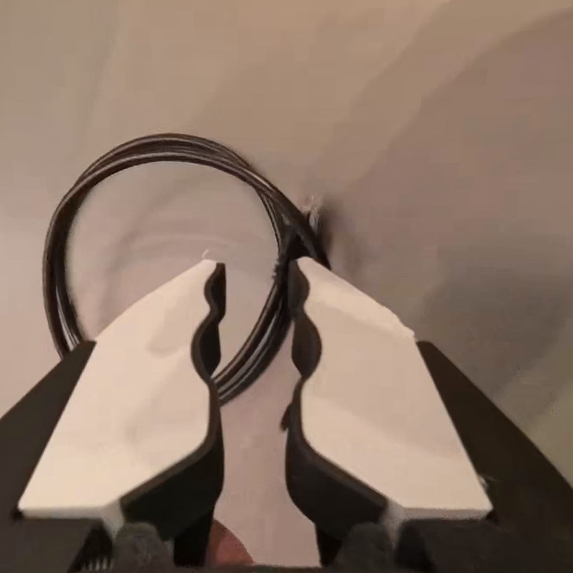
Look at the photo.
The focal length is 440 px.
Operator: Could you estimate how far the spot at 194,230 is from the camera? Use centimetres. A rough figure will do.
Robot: 22 centimetres
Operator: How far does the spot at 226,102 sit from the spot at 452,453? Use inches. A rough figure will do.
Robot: 8 inches
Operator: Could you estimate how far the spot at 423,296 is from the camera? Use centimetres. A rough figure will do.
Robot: 19 centimetres
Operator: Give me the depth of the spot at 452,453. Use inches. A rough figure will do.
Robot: 3 inches
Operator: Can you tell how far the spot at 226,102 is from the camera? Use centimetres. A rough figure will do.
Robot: 21 centimetres
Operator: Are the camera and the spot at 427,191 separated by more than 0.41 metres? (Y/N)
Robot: N
